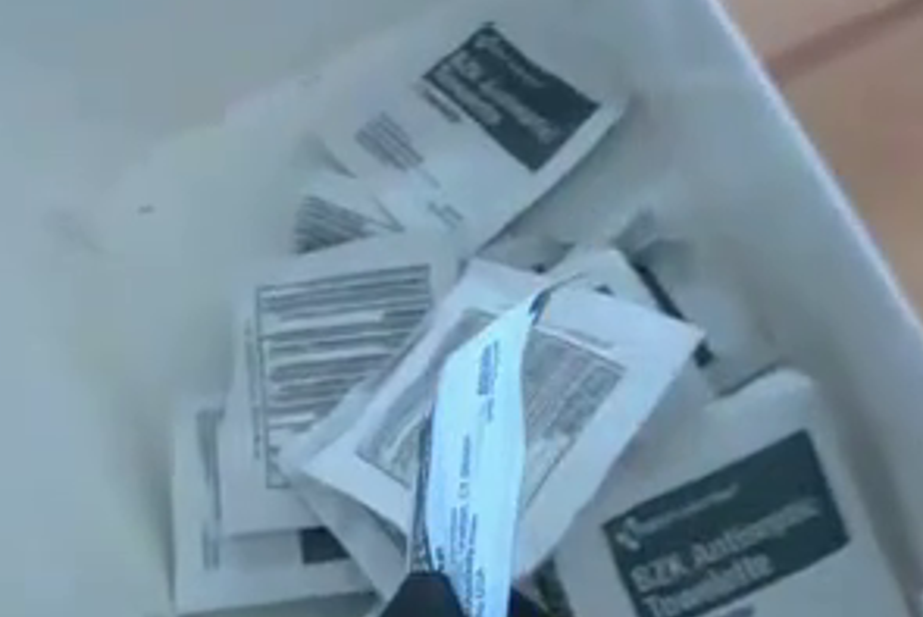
The thin white packet at (461, 139) has a width of six centimetres.
